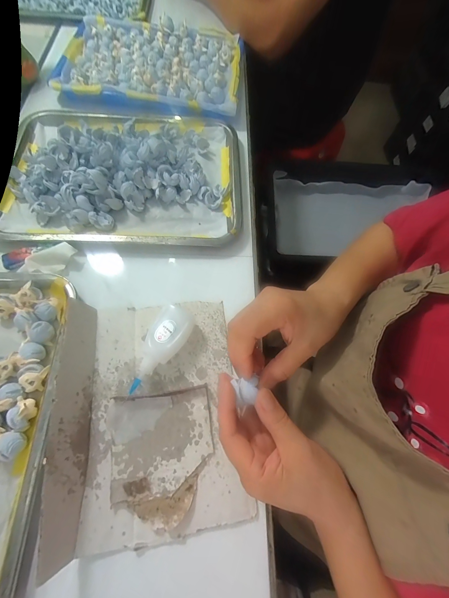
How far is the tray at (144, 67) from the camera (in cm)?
49.5
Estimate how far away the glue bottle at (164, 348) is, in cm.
30.2
